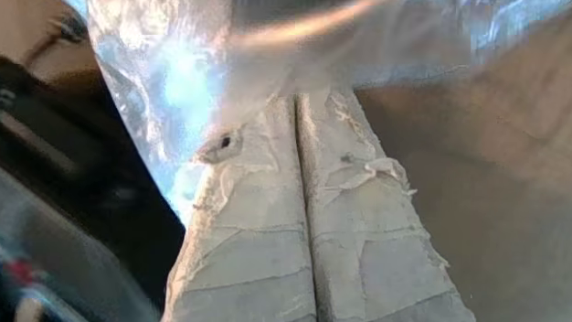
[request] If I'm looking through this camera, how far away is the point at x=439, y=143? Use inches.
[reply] 19.0 in
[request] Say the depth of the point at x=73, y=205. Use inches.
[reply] 14.9 in
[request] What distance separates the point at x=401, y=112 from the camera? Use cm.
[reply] 48.7 cm
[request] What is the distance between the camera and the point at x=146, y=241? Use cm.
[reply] 37.9 cm
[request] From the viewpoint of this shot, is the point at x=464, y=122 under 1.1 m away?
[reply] yep
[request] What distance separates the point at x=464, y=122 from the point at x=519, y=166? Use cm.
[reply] 5.0 cm
